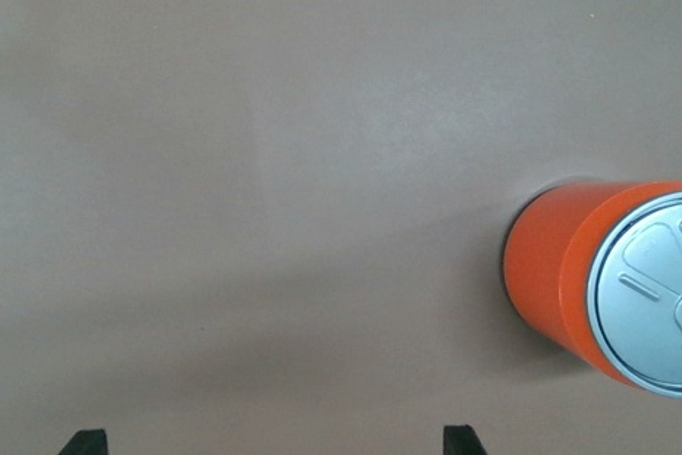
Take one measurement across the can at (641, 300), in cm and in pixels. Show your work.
Real size ≈ 16.4 cm
Endpoints: (641, 182), (641, 386)
Size in the image = 386 - 182 = 204 px
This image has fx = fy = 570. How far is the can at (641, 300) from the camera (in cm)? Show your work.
Depth = focal length · real size / size in the image = 570 · 16.4 / 204 = 45.8 cm
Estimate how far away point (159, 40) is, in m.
0.63
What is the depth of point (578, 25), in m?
0.61
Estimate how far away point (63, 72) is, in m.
0.64
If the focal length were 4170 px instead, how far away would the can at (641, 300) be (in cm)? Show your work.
Depth = focal length · real size / size in the image = 4170 · 16.4 / 204 = 335.2 cm
